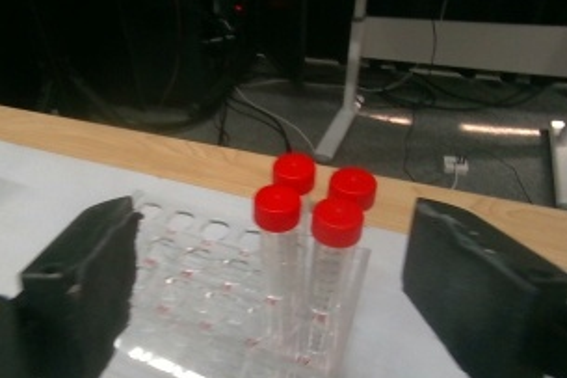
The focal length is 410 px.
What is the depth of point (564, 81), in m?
1.670
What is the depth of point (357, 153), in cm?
147.3
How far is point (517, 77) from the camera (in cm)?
173.4
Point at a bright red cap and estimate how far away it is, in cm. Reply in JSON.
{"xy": [294, 164], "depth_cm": 18.9}
